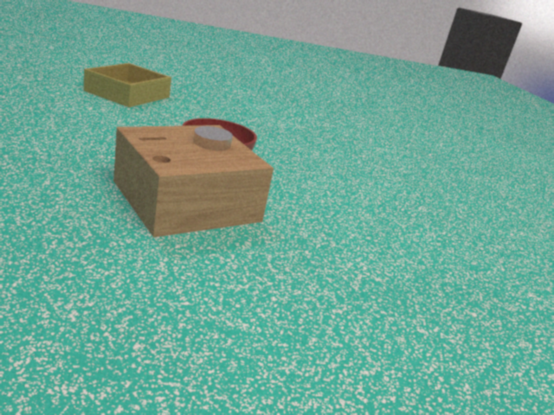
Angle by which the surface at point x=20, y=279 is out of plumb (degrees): 90
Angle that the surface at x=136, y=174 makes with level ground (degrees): 90
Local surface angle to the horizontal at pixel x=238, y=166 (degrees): 2
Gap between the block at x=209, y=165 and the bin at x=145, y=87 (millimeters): 176
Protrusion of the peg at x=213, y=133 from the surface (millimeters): 8
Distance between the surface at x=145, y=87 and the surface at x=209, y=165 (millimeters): 273
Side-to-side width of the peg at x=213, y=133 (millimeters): 29
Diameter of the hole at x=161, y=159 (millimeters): 12
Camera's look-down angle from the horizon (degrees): 26
